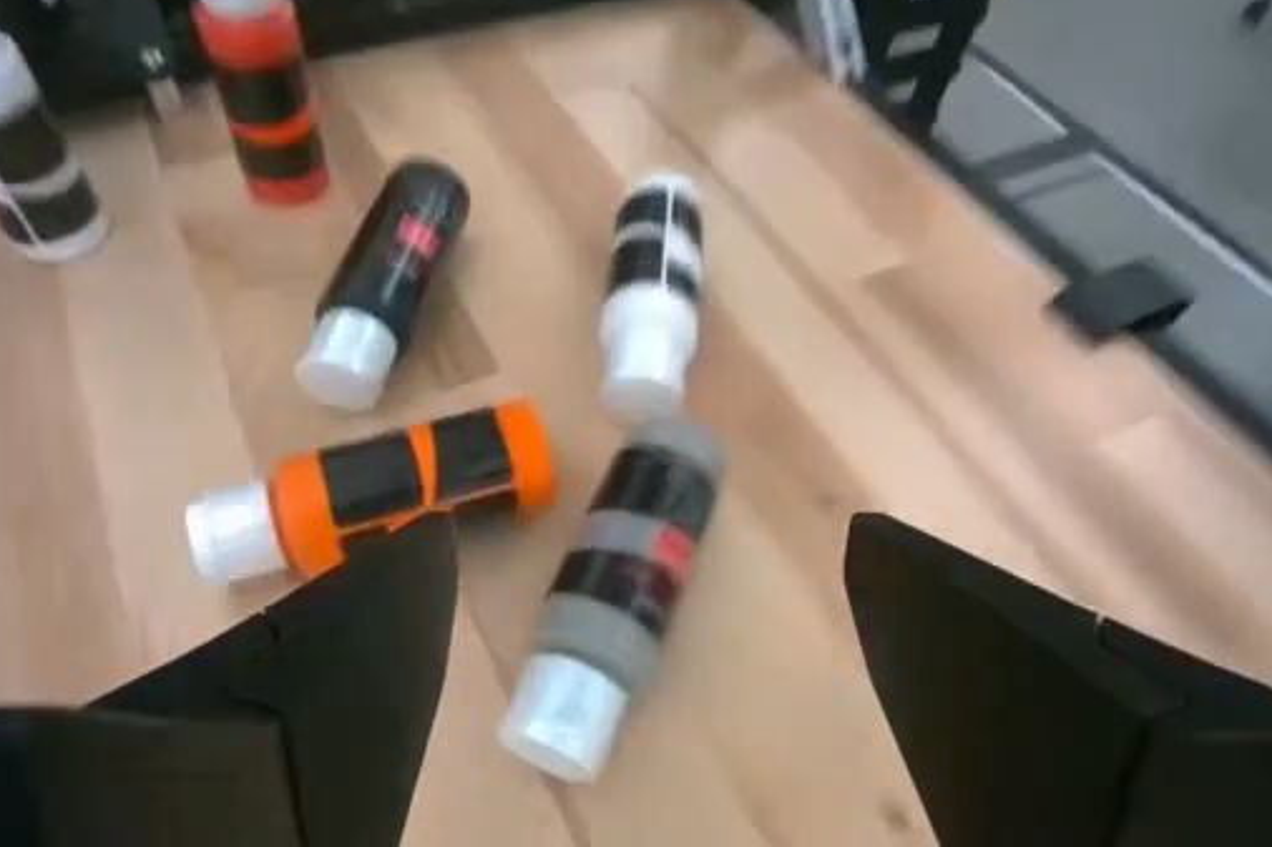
[request] Which object has less sideways clearance from the picture's right border, the grey paint bottle near (627, 566) or the smooth dark cylindrical bottle near (416, 219)?
[reply] the grey paint bottle
[request] If the smooth dark cylindrical bottle near (416, 219) and the grey paint bottle near (627, 566) swapped places, which way would the smooth dark cylindrical bottle near (416, 219) have to move across the image, right or left?
[reply] right
[request] If the image is read out row by row starting from the top, is the grey paint bottle near (627, 566) reached after the smooth dark cylindrical bottle near (416, 219)?
[reply] yes
